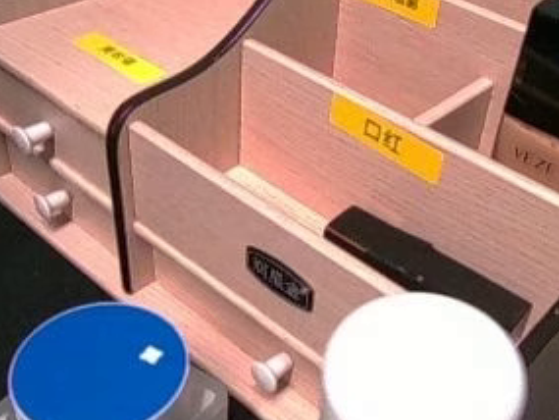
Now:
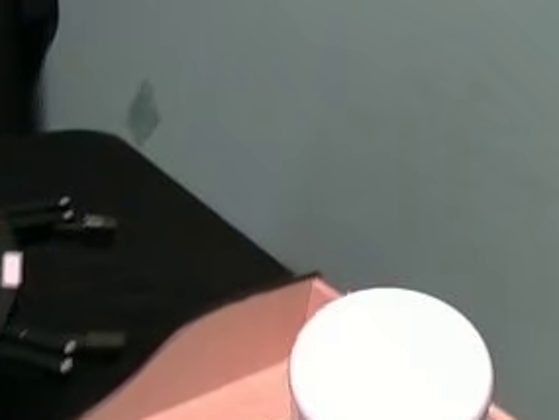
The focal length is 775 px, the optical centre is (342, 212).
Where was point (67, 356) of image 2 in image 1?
out of view
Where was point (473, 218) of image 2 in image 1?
out of view
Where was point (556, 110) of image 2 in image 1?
out of view
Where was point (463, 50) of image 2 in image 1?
out of view
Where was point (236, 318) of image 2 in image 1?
out of view
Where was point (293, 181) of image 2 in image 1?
out of view
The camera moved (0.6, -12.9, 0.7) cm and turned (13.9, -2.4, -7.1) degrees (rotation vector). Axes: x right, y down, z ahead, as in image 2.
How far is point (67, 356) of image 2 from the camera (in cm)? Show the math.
Same point in image 1: out of view, so can't triangulate
Depth ≈ 37.4 cm
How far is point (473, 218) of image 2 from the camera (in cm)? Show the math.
Same point in image 1: out of view, so can't triangulate
Depth ≈ 55.6 cm
